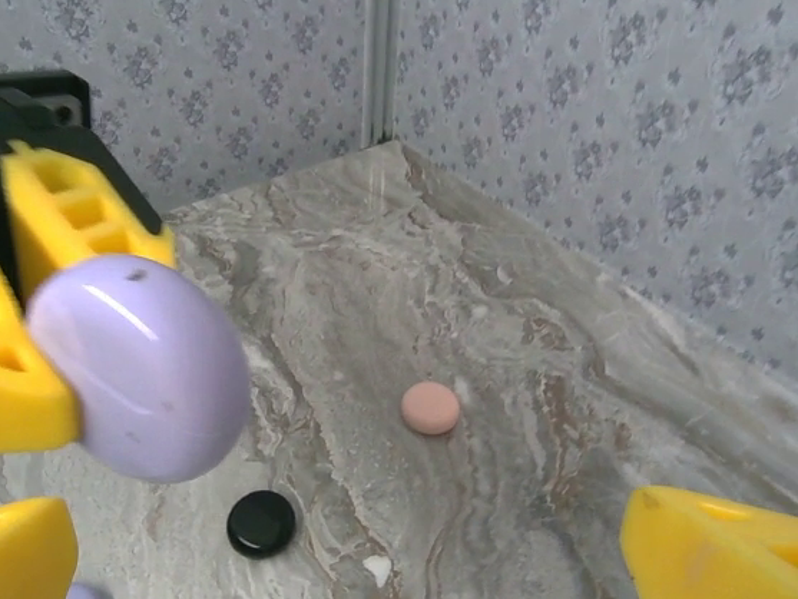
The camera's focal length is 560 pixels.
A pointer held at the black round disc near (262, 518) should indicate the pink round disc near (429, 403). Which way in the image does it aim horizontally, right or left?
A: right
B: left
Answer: A
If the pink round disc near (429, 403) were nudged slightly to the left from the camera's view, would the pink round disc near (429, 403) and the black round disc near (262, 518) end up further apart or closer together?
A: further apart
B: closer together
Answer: B
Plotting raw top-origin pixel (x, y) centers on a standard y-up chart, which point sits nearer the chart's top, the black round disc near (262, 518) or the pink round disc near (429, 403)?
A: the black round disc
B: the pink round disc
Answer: A
